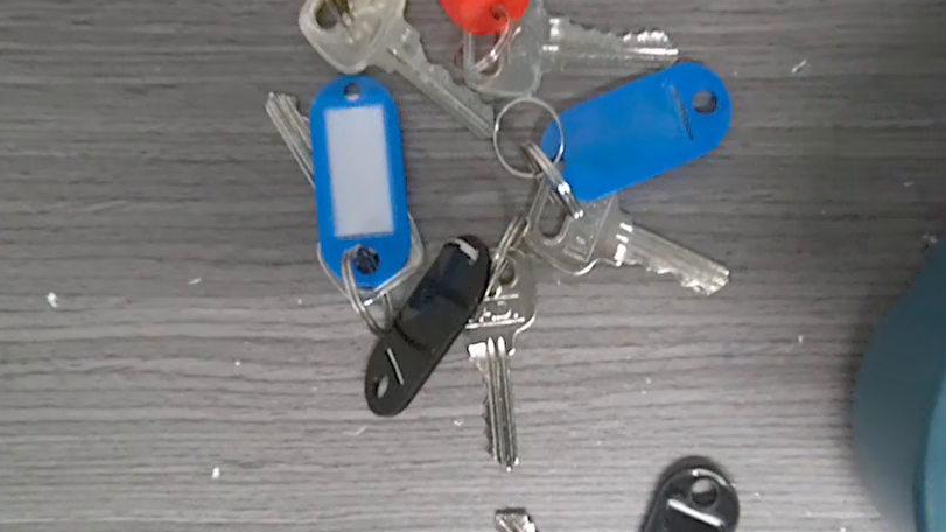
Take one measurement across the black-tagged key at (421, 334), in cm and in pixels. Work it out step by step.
Real span ≈ 4.8 cm
Edge pixels: (371, 411), (482, 243)
Span in pixels = √((482 - 371)² + (411 - 243)²) = 201 px
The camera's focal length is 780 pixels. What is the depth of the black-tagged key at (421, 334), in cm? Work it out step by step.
Depth = focal length · real span / span in pixels = 780 · 4.8 / 201 = 18.6 cm
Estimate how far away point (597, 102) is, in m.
0.191
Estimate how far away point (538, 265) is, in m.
0.199
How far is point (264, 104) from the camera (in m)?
0.195
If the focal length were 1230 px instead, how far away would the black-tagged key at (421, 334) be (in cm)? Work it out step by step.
Depth = focal length · real span / span in pixels = 1230 · 4.8 / 201 = 29.4 cm
